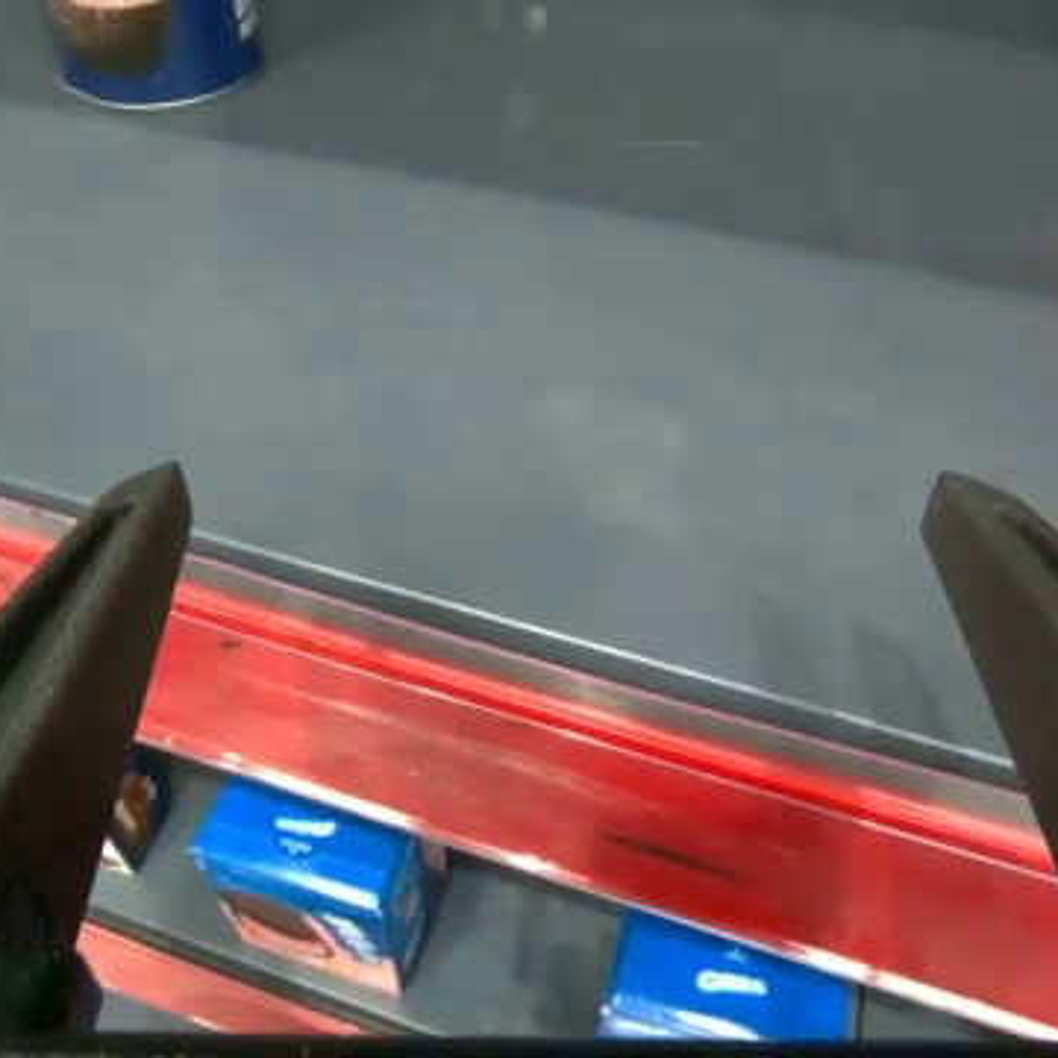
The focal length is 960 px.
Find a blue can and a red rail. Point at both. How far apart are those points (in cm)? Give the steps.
Blue can: at (157, 54), depth ≈ 27.0 cm
Red rail: at (900, 891), depth ≈ 16.0 cm
Offset in the image plane ≈ 25.4 cm
Depth offset = 27.0 - 16.0 = 11.0 cm
Distance = sqrt(offset in the image plane^2 + depth offset^2) = sqrt(25.4^2 + 11.0^2) = 27.7 cm
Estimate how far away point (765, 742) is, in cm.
15.5
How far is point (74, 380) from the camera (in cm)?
20.7
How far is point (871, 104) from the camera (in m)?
0.283
